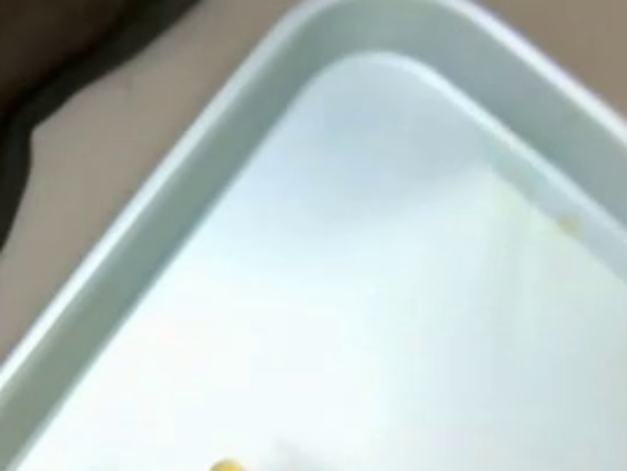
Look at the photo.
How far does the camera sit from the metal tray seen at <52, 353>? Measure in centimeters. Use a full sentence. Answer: From the lens, the metal tray seen at <52, 353> is about 22 centimeters away.
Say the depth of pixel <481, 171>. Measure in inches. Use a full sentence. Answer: Measured from the camera, pixel <481, 171> is 11 inches away.
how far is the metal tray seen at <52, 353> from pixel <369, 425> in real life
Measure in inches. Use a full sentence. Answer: Measured in 3D, the distance from pixel <369, 425> to the metal tray seen at <52, 353> is 4 inches.
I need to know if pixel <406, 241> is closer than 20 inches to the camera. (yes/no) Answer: yes
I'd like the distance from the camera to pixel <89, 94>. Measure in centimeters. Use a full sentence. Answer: Along the camera's viewing axis, pixel <89, 94> is 26 centimeters out.
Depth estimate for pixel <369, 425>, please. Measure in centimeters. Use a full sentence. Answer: Pixel <369, 425> appears at a camera distance of 25 centimeters.
